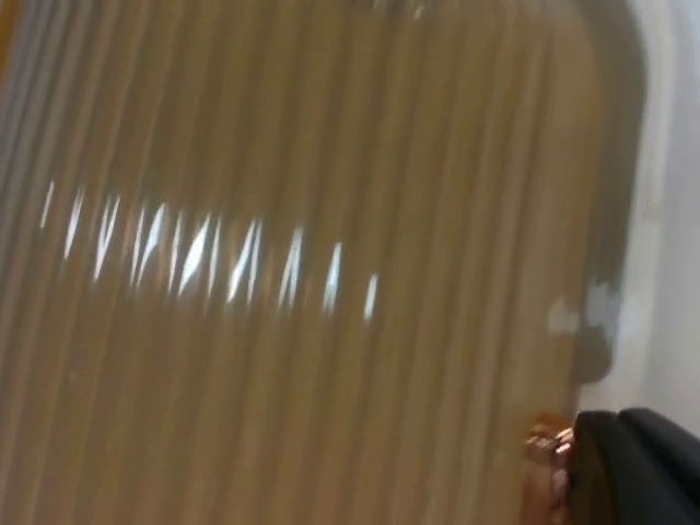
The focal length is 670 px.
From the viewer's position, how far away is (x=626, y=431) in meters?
0.13

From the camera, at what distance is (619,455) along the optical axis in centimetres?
12.2

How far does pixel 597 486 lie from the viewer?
0.12m

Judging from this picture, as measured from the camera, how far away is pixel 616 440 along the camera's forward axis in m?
0.13
